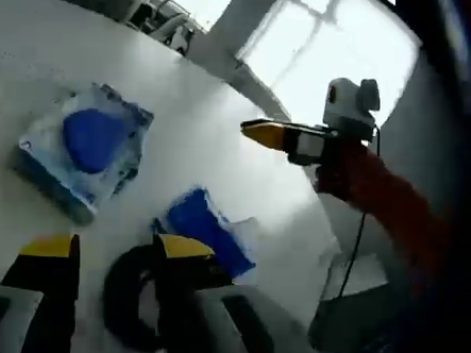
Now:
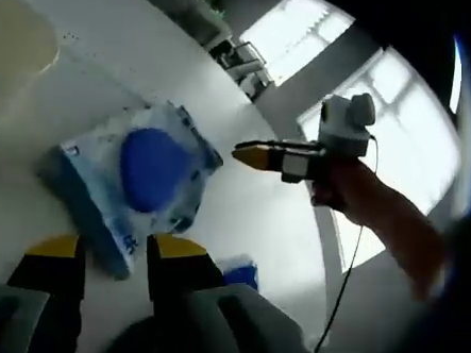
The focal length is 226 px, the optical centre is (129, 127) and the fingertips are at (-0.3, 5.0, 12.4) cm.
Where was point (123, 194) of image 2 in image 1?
[74, 164]
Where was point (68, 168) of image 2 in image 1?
[28, 158]
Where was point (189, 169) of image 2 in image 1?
[125, 130]
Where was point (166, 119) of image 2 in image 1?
[93, 98]
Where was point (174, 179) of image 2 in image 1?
[113, 141]
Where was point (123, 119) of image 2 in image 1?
[55, 112]
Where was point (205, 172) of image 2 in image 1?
[141, 128]
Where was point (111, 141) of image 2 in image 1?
[51, 131]
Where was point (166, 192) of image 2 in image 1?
[109, 154]
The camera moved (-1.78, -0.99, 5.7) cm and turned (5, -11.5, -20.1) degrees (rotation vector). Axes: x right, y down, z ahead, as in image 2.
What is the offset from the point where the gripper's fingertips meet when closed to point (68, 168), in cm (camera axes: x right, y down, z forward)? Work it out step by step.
Match in image 1: (28, 158)
Lens distortion: too large to triangulate
Depth by eye ≈ 15.6 cm
Right of the camera ≈ -4.4 cm
Down from the camera ≈ 3.0 cm
From the fingertips = (right, down, depth) − fingertips = (-4.4, 3.0, 15.6) − (-0.3, 5.0, 12.4) = (-4.1, -2.0, 3.2) cm
Would closing now pinch that exact spot? no
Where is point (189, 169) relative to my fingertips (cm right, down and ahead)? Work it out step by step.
Match in image 1: (125, 130)
Lens distortion: too large to triangulate
Depth by eye ≈ 23.1 cm
Right of the camera ≈ 6.4 cm
Down from the camera ≈ 4.5 cm
From the fingertips = (right, down, depth) − fingertips = (6.4, 4.5, 23.1) − (-0.3, 5.0, 12.4) = (6.7, -0.5, 10.7) cm
Would closing now pinch that exact spot? no
